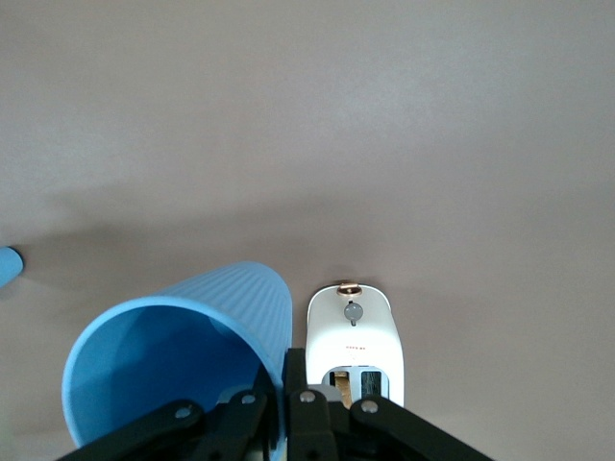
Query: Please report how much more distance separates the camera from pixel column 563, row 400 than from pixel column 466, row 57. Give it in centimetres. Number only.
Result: 11.7
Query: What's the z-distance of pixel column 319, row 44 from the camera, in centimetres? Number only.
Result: 52.6
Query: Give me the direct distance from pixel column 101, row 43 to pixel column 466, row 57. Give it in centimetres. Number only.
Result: 52.9
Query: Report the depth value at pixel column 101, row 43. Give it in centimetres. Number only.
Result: 54.4
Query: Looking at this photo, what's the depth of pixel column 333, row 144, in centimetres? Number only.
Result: 55.8
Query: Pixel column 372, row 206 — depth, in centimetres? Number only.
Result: 57.6
